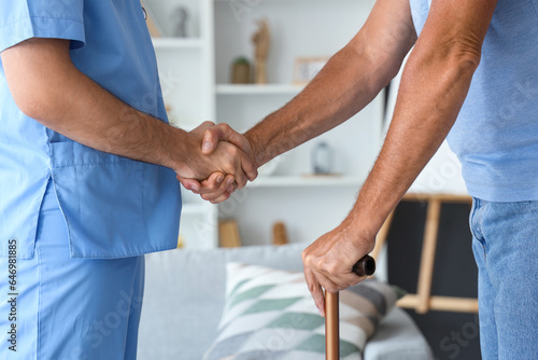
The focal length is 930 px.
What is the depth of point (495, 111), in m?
1.823
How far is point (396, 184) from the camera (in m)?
1.797
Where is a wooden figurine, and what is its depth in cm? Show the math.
Pixel: (262, 51)
Edge pixels: (259, 83), (263, 19)
Size in pixels = √((263 − 259)² + (83 − 19)²) = 64 px
True size ≈ 27.0 cm
Distance from the camera = focal length × true size / size in pixels = 930 × 27.0 / 64 = 392.3 cm
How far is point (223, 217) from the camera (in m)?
4.033
